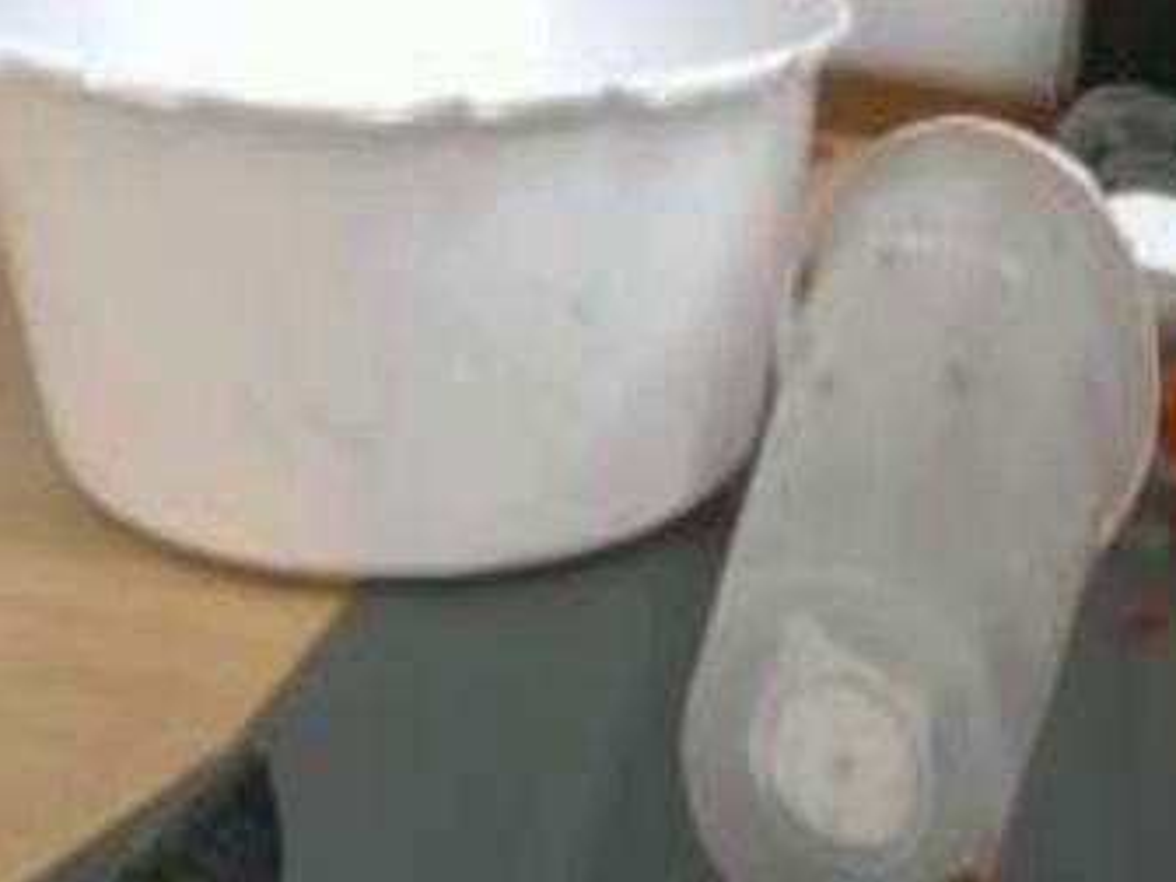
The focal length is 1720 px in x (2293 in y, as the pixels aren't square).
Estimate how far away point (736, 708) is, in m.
0.291
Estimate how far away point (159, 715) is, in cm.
34.8
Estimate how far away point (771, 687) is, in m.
0.289
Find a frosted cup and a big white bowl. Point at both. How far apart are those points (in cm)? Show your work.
Frosted cup: at (967, 355), depth ≈ 32.7 cm
Big white bowl: at (397, 197), depth ≈ 34.9 cm
Difference across the image ≈ 11.8 cm
Depth difference = 34.9 − 32.7 = 2.2 cm
Straight-line distance = √(difference across the image² + depth difference²) = √(11.8² + 2.2²) = 12.0 cm
